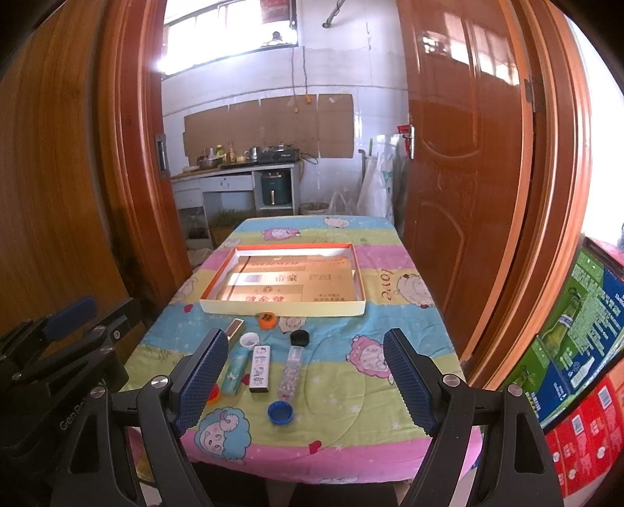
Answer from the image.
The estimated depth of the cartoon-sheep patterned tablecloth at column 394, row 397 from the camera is 26.3 cm.
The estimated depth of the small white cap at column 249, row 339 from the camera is 35.9 cm.
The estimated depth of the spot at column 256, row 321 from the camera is 40.8 cm.
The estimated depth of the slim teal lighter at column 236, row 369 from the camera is 30.7 cm.
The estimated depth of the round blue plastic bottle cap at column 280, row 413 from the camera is 25.4 cm.
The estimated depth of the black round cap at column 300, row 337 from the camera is 36.1 cm.
